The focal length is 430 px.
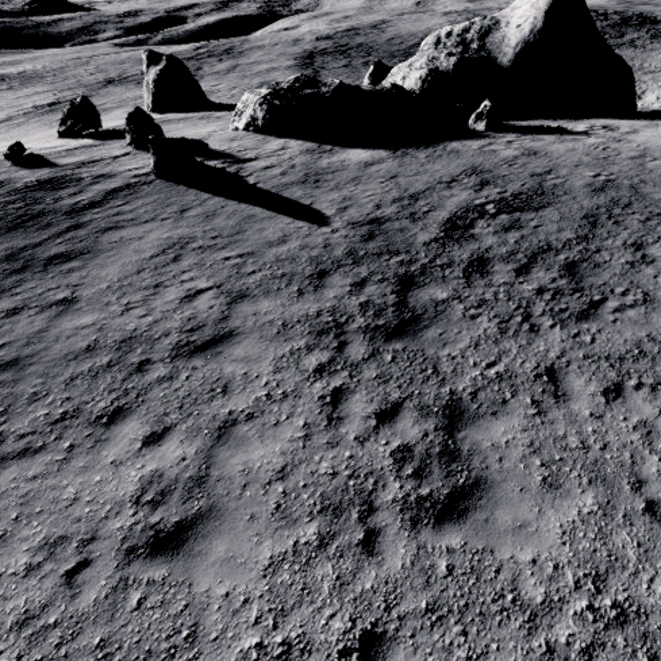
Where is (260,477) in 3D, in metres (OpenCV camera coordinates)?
(-1.13, 2.39, 6.80)

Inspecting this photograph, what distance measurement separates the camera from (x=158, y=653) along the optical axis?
16.3 ft

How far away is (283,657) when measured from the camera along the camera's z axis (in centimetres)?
486

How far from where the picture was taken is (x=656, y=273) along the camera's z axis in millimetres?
10495

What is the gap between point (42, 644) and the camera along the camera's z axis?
512 cm

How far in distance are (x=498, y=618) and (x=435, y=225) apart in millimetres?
10362

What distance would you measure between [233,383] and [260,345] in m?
1.14

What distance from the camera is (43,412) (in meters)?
8.06

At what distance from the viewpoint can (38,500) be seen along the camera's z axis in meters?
6.68

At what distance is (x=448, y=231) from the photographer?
12617 millimetres

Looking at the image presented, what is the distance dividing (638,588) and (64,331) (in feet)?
37.4

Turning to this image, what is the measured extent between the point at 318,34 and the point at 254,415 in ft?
261

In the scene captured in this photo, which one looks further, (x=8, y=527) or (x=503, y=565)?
(x=8, y=527)

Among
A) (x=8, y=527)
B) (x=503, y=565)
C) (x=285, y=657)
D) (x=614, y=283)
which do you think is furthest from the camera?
(x=614, y=283)

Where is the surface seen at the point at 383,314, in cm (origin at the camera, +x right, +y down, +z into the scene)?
(120, -33, 984)

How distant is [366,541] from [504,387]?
395 centimetres

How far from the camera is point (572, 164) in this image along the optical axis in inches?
633

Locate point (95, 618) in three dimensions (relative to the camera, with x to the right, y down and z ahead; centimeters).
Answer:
(-304, 373, 531)

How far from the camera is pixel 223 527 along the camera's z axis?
617cm

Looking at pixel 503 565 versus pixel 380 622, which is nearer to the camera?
pixel 380 622

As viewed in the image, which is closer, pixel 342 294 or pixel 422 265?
pixel 342 294

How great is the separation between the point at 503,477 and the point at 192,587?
480 centimetres

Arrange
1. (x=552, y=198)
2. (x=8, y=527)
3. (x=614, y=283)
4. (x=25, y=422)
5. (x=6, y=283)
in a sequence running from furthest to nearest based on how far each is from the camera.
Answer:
(x=552, y=198)
(x=6, y=283)
(x=614, y=283)
(x=25, y=422)
(x=8, y=527)
